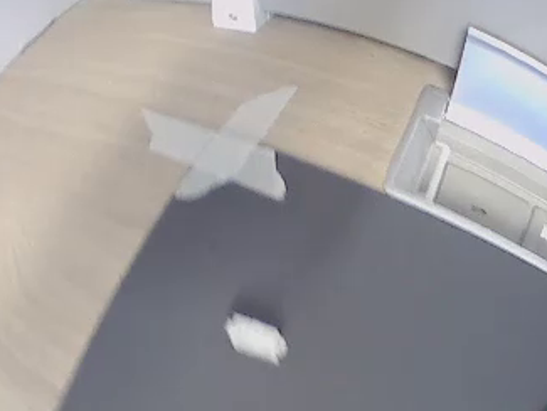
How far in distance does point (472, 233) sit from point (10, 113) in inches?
15.84

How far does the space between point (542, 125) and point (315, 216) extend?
0.187m

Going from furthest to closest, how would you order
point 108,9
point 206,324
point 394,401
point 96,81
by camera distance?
point 108,9 → point 96,81 → point 206,324 → point 394,401

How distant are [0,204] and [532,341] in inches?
15.26

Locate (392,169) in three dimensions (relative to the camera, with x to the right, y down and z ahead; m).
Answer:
(0.075, -0.025, 0.296)

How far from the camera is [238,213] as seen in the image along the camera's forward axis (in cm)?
28.7

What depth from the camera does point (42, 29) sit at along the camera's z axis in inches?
17.42

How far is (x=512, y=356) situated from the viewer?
229mm

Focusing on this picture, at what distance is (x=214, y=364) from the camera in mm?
242

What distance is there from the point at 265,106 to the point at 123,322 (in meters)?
0.172

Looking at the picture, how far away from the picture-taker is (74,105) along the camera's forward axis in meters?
0.355

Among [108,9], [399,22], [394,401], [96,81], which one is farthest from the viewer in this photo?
[108,9]

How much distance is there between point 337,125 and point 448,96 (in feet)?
0.314

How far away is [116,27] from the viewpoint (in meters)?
0.409

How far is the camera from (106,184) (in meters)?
0.307

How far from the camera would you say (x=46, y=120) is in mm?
352

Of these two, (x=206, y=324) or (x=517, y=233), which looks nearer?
(x=206, y=324)

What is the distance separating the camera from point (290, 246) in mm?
273

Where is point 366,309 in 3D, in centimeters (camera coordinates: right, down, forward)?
(5.0, 5.5, 25.1)

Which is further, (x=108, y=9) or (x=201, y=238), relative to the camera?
(x=108, y=9)

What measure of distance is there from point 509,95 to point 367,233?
0.504 feet

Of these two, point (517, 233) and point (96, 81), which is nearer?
point (517, 233)

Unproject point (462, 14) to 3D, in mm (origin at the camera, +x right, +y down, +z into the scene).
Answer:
(128, -143, 270)
